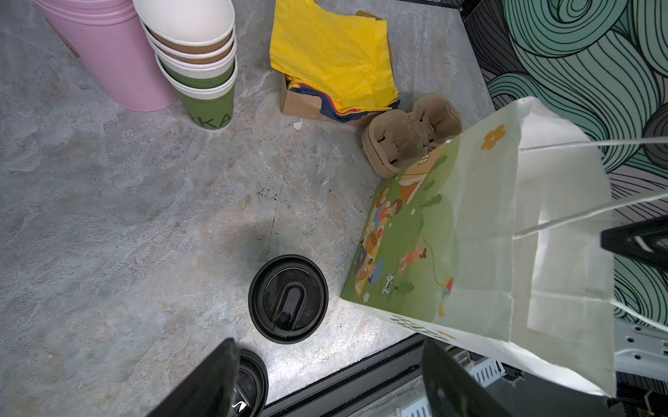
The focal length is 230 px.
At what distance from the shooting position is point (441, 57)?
615 mm

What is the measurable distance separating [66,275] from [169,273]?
0.363 feet

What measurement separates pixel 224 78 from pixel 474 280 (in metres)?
0.326

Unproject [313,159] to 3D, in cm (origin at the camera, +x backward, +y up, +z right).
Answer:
(-43.1, 9.2, -2.9)

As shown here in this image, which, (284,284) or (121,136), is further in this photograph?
(121,136)

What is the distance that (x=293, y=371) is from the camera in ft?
1.132

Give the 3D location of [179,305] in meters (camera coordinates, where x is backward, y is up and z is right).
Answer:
(-0.318, -0.118, -0.205)

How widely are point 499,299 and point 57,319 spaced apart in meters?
0.461

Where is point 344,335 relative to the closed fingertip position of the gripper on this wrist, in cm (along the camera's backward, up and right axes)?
(-28.4, -13.6, 2.4)

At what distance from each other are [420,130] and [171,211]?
1.457 feet

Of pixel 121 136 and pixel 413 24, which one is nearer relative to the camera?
pixel 121 136

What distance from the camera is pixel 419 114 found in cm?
47.4

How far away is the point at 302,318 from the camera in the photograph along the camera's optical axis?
0.820 ft

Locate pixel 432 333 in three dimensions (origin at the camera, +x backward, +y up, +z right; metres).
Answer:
(-0.232, -0.112, 0.103)

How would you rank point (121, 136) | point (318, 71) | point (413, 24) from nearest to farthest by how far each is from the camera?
point (121, 136), point (318, 71), point (413, 24)

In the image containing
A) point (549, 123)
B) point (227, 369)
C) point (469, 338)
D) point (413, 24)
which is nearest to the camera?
point (227, 369)

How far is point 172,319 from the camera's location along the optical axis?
0.313 m

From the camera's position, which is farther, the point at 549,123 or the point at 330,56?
the point at 330,56

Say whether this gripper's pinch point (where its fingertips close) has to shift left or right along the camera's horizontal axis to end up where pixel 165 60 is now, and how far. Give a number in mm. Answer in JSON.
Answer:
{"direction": "left", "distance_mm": 172}

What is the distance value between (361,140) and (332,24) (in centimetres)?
21.7

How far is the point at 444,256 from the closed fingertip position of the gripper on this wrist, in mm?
160

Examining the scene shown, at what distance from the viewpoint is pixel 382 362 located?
39.0cm

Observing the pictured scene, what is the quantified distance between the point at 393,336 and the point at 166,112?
0.507 metres

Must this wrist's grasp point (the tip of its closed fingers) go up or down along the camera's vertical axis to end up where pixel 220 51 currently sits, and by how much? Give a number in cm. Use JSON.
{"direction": "up", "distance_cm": 20.9}

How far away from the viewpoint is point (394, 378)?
15.28 inches

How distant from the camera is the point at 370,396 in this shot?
37.0cm

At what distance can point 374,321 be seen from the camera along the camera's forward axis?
1.311 feet
